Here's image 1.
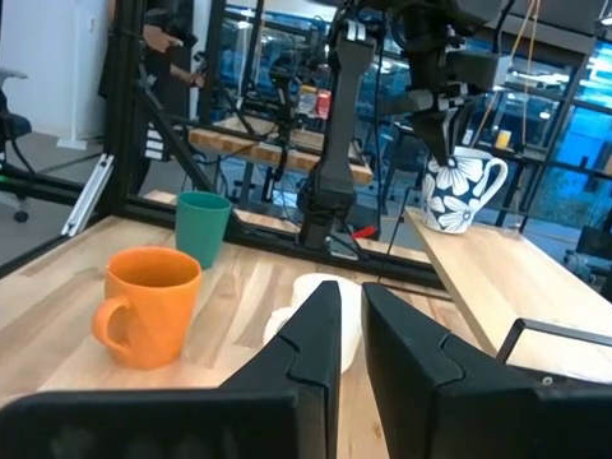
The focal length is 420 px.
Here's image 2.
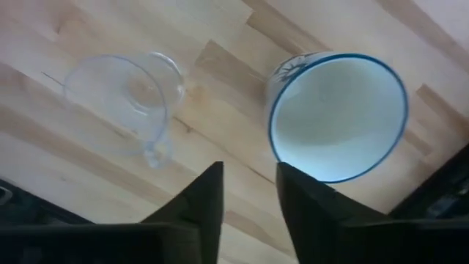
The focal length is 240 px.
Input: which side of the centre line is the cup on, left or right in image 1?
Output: left
